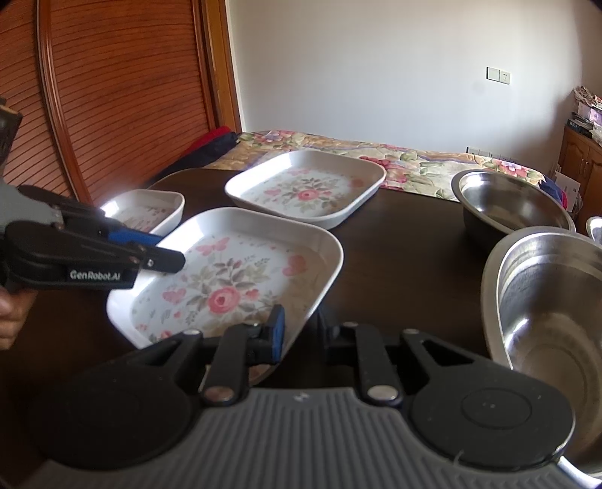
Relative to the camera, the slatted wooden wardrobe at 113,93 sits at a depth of 63 cm.
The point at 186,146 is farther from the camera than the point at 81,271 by 91 cm.
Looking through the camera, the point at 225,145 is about 109 cm away.
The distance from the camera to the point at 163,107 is 85 cm.
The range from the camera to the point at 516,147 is 140 cm.
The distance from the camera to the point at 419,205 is 27 cm.
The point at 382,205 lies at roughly 27 cm from the camera.
